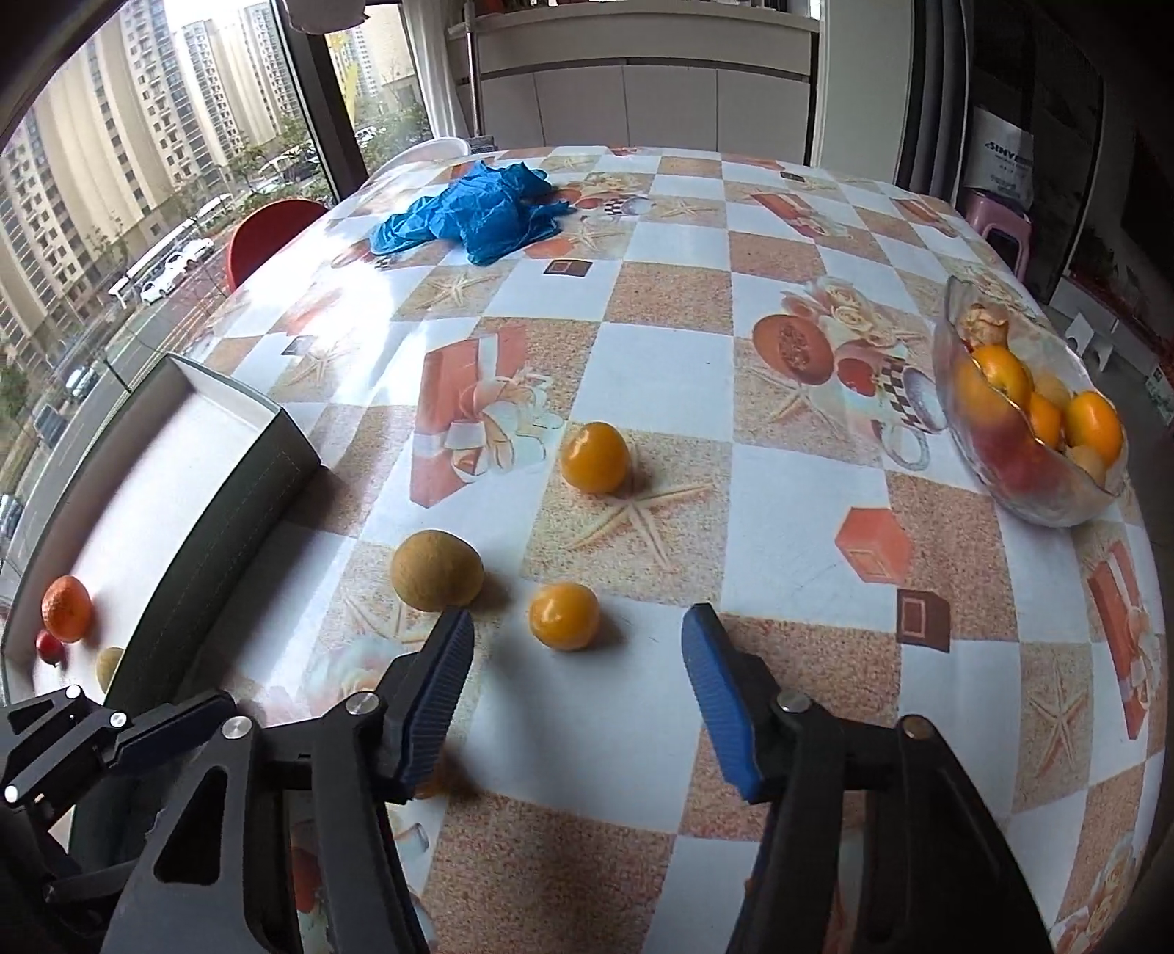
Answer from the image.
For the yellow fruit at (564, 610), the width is 1.9 cm.
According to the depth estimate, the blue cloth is 25.3 cm from the camera.
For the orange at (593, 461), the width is 2.2 cm.
